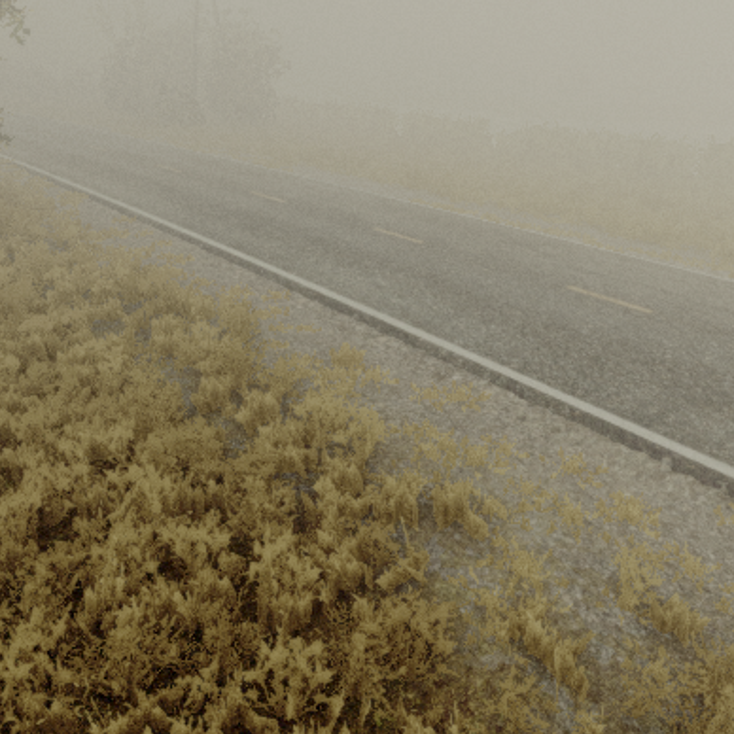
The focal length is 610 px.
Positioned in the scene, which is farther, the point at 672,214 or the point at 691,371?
the point at 672,214

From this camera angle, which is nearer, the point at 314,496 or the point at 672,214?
the point at 314,496

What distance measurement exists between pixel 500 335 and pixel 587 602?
4.74 metres

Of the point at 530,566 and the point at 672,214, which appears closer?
the point at 530,566

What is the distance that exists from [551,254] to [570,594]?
9.47m

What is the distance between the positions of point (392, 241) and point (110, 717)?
11038 millimetres

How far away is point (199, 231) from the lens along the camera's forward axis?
13711mm

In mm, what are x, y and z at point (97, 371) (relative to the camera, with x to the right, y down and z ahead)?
(-3734, 41, 8132)

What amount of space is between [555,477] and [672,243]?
11.6m

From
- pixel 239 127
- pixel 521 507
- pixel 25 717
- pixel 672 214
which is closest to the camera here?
pixel 25 717

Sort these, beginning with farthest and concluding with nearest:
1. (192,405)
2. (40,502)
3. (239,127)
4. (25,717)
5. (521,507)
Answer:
(239,127) > (192,405) > (521,507) > (40,502) > (25,717)

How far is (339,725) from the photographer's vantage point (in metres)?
4.44

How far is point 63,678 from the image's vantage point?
4.08m

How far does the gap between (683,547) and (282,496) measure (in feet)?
12.1

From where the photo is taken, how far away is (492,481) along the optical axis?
662cm

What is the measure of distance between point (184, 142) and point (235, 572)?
2802 cm

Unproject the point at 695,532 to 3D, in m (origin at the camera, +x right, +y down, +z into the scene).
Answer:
(3.04, 1.50, 6.21)

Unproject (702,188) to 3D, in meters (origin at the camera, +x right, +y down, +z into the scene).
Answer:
(12.68, -6.94, 23.48)

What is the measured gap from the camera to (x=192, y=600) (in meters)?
4.88

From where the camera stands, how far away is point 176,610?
15.5 feet

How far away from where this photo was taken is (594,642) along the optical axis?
5.02 metres

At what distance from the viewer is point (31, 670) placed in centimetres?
416

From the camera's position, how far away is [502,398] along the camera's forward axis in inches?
320
